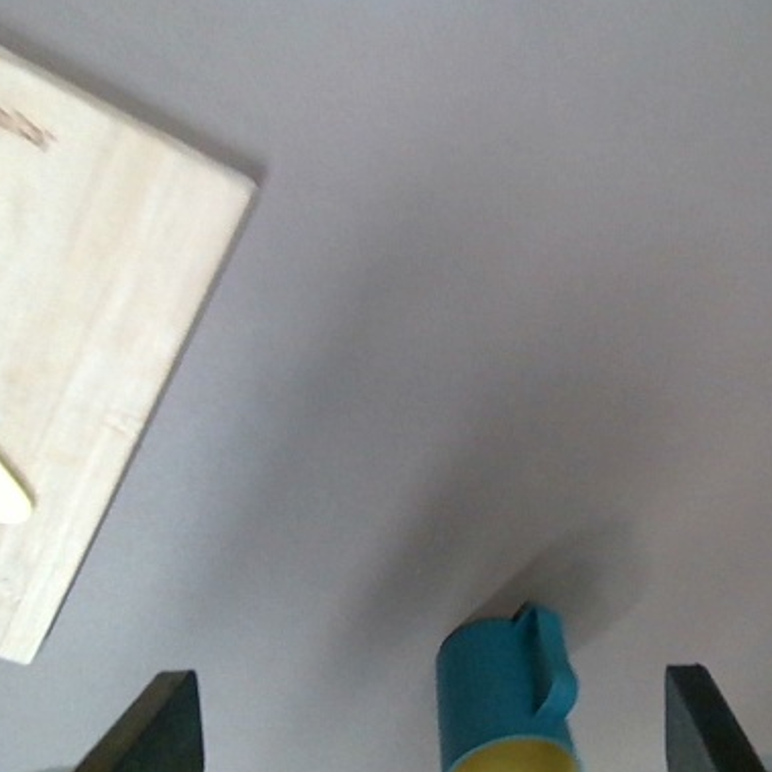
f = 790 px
Prompt: Is the dark teal cup less than 420 mm from the gripper's fingertips? Answer yes or no.
Response: yes

Prompt: how far r the fingers from the rectangular wooden cutting board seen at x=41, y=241
(in millimeters) No need to be exact.
Response: 294

